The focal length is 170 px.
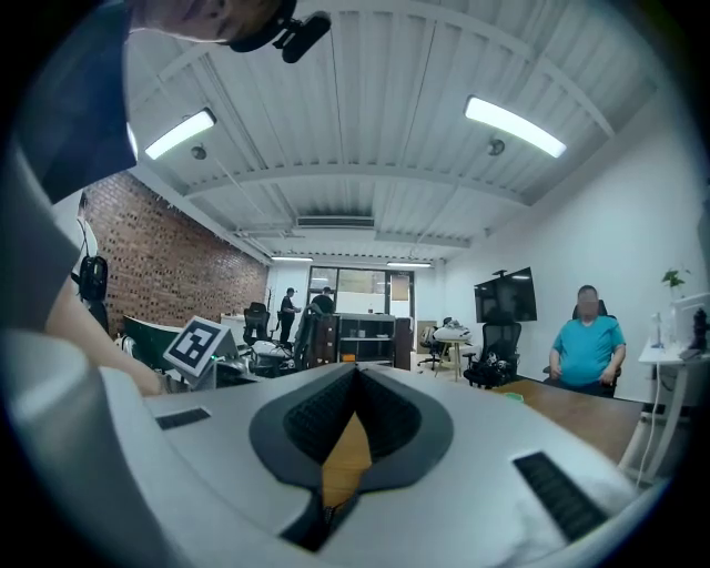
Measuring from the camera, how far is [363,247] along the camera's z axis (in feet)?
13.36

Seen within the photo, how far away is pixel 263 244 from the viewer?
399.9 cm

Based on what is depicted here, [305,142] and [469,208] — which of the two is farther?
[469,208]

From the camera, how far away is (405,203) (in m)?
2.66

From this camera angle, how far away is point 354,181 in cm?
224.7

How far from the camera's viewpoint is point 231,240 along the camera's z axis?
3352 mm

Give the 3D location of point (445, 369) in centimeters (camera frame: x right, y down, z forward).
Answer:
(167.6, 161.4, 271.4)

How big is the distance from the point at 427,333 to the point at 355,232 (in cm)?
256.1

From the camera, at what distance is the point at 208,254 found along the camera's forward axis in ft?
9.34

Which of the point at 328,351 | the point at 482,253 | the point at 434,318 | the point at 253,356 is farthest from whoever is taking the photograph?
the point at 434,318

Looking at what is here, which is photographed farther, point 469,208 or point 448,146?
point 469,208

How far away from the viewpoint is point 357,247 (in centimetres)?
408.3

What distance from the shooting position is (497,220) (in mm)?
2634

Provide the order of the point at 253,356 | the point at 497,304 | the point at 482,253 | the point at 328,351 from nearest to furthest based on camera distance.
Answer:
the point at 253,356 → the point at 328,351 → the point at 497,304 → the point at 482,253

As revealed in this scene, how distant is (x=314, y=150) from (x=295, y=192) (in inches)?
35.21

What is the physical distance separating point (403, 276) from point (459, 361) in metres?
2.43

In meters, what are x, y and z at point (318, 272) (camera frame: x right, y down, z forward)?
(-0.959, -0.300, 4.267)

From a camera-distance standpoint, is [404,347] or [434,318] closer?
[404,347]

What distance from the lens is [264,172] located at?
1.93 m

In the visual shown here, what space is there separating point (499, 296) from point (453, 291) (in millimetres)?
1493

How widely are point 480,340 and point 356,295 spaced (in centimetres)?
289.2

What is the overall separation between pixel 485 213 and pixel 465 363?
2.69m

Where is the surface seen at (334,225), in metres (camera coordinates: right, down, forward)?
(-0.396, -1.077, 2.981)
